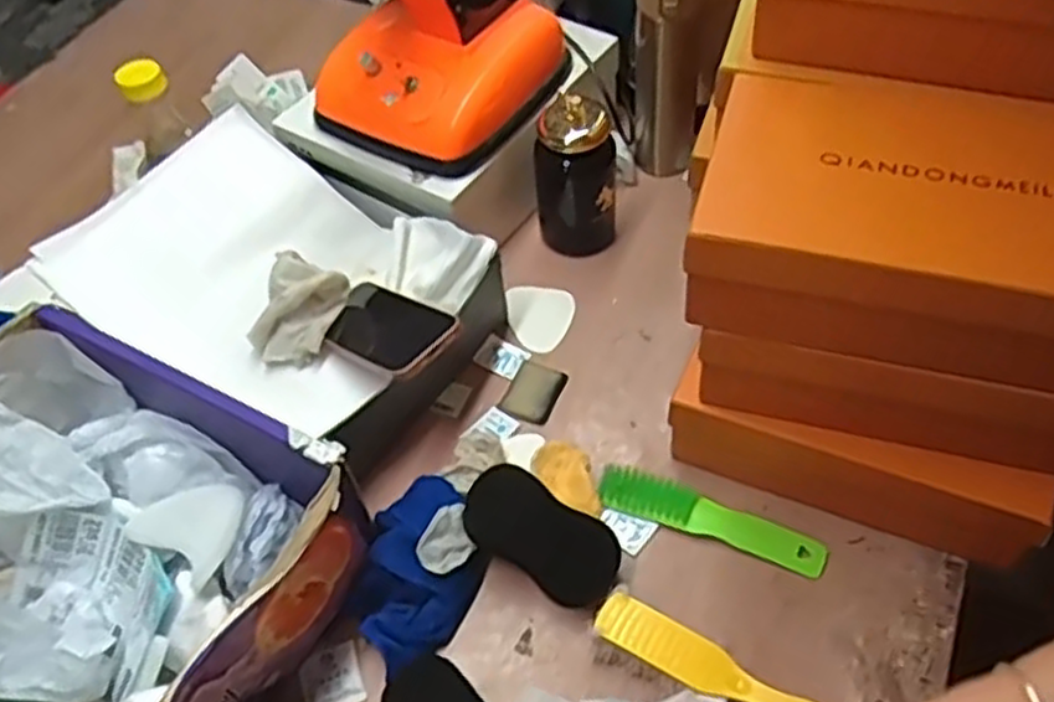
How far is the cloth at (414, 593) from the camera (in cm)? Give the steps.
Endpoints: (450, 482), (390, 673)
Actual span ≈ 15.6 cm
Apparent span = sqrt((450 - 390)^2 + (673 - 482)^2) = 200 px
Focal length ≈ 900 px
Depth = focal length * actual span / apparent span = 900 * 15.6 / 200 = 70.2 cm
